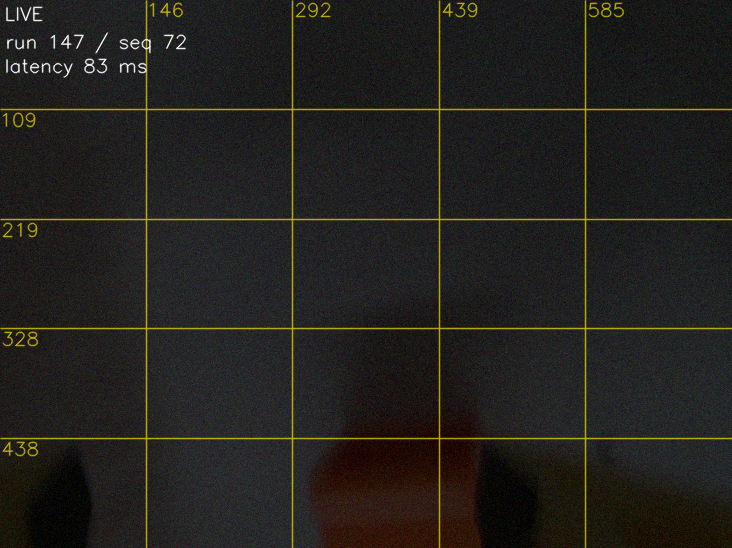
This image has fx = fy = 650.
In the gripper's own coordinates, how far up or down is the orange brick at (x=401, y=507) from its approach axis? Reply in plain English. 22 millimeters down in the tool frame.
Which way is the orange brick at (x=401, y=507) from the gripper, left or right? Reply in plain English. Right!
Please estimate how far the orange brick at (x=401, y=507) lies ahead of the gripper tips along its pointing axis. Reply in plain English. 15 millimeters more.
